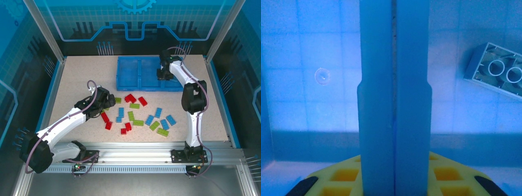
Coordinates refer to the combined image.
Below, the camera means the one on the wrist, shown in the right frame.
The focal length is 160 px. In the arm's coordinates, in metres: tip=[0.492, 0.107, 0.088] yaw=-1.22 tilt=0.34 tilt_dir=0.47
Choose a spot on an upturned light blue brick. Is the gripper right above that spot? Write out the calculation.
Upturned light blue brick: at (499, 75)
Going straight down, the gripper lands at: (396, 126)
Gap right in the picture: about 0.088 m
Gap up in the picture: about 0.049 m
Picture right, in the arm's axes = (cos(yaw), sin(yaw)) = (cos(-1.22), sin(-1.22)) = (0.344, -0.939)
Picture up, in the arm's axes = (-sin(yaw), cos(yaw)) = (0.939, 0.344)
Move = gap right * picture right + gap up * picture up = 0.088 * (0.344, -0.939) + 0.049 * (0.939, 0.344) = (0.076, -0.066) m
Target = tip + move = (0.492, 0.107) + (0.076, -0.066) = (0.568, 0.041) m
Length of the move = sqrt(0.076^2 + (-0.066)^2) = 0.101 m
Lined up (within 0.02 m)? 0.101 >= 0.02, so no
